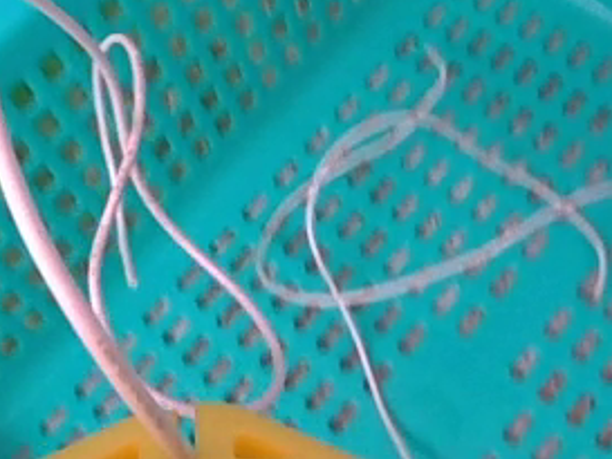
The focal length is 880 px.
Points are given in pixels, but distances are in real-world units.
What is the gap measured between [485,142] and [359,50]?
5.0 cm

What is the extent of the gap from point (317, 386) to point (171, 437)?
0.603 feet

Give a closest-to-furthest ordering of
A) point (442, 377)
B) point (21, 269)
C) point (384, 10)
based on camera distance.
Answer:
1. point (21, 269)
2. point (442, 377)
3. point (384, 10)

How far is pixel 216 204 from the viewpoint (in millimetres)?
281

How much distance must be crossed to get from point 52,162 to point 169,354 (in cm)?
7.4

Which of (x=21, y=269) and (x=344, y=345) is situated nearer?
(x=21, y=269)

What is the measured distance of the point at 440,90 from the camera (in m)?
0.29

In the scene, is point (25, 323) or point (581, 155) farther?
point (581, 155)

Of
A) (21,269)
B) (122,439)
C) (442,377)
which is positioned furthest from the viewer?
(442,377)

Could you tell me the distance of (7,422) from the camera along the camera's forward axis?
26.2 centimetres

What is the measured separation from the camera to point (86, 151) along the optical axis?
0.775 feet

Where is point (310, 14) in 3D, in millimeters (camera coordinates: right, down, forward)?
(1, -67, 271)

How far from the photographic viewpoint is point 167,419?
3.27 inches

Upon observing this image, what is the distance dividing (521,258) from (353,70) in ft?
0.26

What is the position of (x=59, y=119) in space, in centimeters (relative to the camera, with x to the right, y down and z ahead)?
(-6.4, -2.8, 22.1)

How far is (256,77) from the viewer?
10.62 inches

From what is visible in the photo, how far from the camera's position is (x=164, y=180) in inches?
10.44

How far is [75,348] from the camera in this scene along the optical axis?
268 millimetres

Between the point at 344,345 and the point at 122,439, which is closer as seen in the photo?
the point at 122,439

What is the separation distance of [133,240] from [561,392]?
0.425 feet

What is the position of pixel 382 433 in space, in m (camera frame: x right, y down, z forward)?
(0.020, 0.056, 0.258)

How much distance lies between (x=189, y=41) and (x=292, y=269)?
0.258 feet

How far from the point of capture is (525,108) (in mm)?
285
